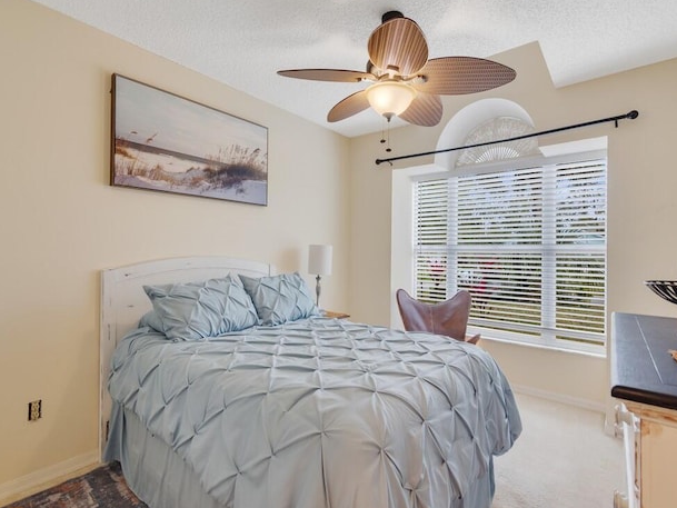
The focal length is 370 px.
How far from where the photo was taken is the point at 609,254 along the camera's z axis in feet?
9.36

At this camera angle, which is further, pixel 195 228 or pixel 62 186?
pixel 195 228

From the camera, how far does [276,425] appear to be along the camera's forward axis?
1.27 m

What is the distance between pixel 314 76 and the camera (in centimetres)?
205

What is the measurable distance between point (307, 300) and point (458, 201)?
2135 mm

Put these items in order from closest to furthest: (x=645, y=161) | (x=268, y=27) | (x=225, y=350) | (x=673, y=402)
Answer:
1. (x=673, y=402)
2. (x=225, y=350)
3. (x=268, y=27)
4. (x=645, y=161)

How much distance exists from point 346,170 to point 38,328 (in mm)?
3301

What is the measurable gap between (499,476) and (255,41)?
3122 mm

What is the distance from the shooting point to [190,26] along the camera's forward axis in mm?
2308

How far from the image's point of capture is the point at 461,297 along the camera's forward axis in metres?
3.30

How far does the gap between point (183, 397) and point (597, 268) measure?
11.2 ft

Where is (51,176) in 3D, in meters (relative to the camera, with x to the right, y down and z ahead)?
(-1.69, -0.46, 2.15)

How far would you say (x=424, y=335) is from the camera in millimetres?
2340

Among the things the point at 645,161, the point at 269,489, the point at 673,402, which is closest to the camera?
the point at 673,402

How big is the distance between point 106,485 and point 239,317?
45.1 inches

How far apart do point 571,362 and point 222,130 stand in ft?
11.7

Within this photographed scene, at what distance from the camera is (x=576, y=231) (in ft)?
11.1

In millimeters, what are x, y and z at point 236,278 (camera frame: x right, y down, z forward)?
(-775, 185, 2800)

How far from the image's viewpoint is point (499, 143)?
3.78m

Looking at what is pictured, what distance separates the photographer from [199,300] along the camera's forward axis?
231 cm

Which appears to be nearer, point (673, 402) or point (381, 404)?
point (673, 402)

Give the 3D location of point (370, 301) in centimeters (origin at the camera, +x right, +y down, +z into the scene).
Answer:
(37, 55, 432)

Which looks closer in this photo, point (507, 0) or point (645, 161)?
point (507, 0)
